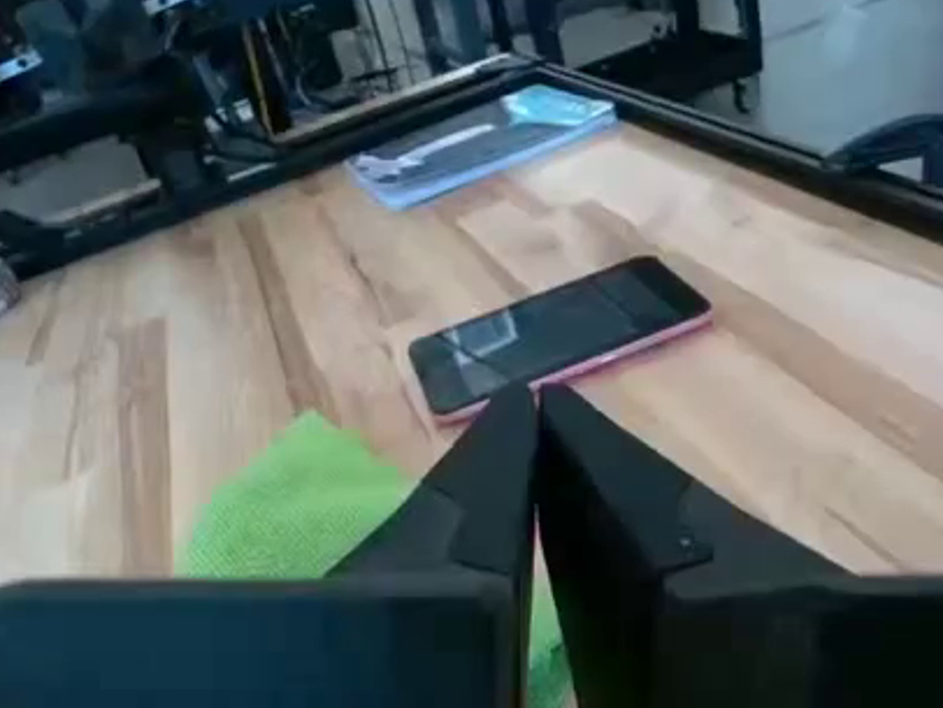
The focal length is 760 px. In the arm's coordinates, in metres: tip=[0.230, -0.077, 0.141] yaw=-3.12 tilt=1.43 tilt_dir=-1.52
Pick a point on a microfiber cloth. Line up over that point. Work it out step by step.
Microfiber cloth: at (314, 495)
Going straight down, the gripper lands: below the image
Gap right in the image ≈ -0.102 m
Gap up in the image ≈ 0.134 m
Image right, in the arm's axes = (cos(yaw), sin(yaw)) = (cos(-3.12), sin(-3.12)) = (-1.000, -0.022)
Image up, in the arm's axes = (-sin(yaw), cos(yaw)) = (0.022, -1.000)
Move = gap right × image right + gap up × image up = -0.102 × (-1.000, -0.022) + 0.134 × (0.022, -1.000) = (0.105, -0.132) m
Goal = tip + move = (0.230, -0.077) + (0.105, -0.132) = (0.335, -0.209) m
Distance to move = √(0.105² + (-0.132)²) = 0.169 m
Lined up before the move (within 0.02 m)? 0.169 ≥ 0.02, so no
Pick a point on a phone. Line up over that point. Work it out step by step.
Phone: at (623, 309)
Going straight down, the gripper lands: below the image
Gap right in the image ≈ 0.039 m
Gap up in the image ≈ 0.263 m
Image right, in the arm's axes = (cos(yaw), sin(yaw)) = (cos(-3.12), sin(-3.12)) = (-1.000, -0.022)
Image up, in the arm's axes = (-sin(yaw), cos(yaw)) = (0.022, -1.000)
Move = gap right × image right + gap up × image up = 0.039 × (-1.000, -0.022) + 0.263 × (0.022, -1.000) = (-0.033, -0.264) m
Goal = tip + move = (0.230, -0.077) + (-0.033, -0.264) = (0.197, -0.341) m
Distance to move = √((-0.033)² + (-0.264)²) = 0.266 m
Lined up before the move (within 0.02 m)? 0.266 ≥ 0.02, so no
